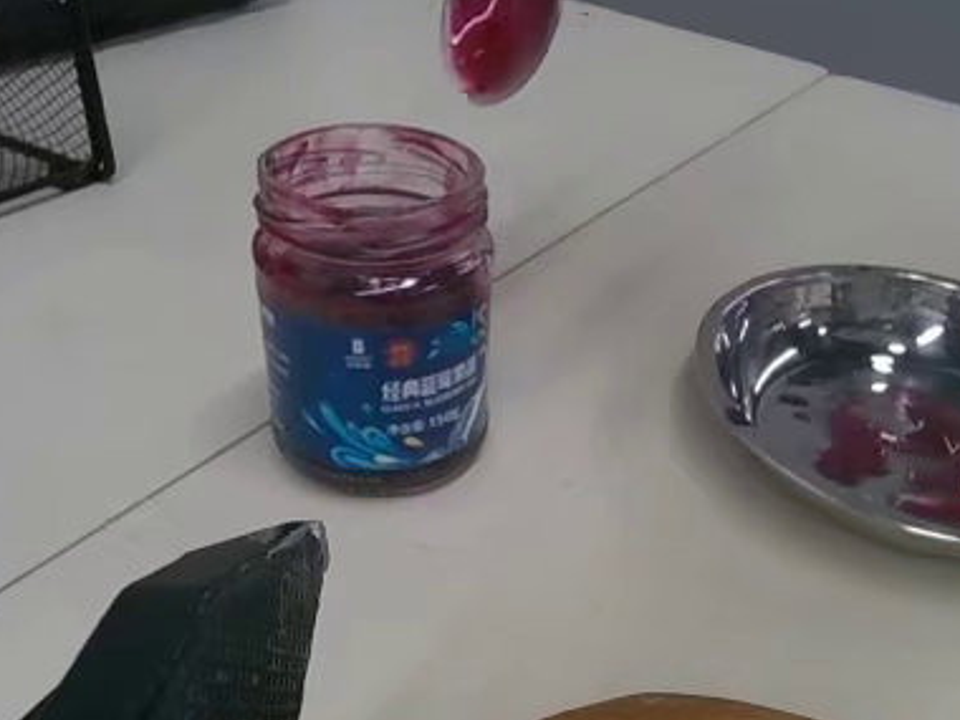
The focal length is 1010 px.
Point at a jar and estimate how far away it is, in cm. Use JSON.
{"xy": [372, 248], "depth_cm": 22.1}
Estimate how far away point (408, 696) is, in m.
0.214
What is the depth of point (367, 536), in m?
0.251
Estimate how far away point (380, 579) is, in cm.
24.0
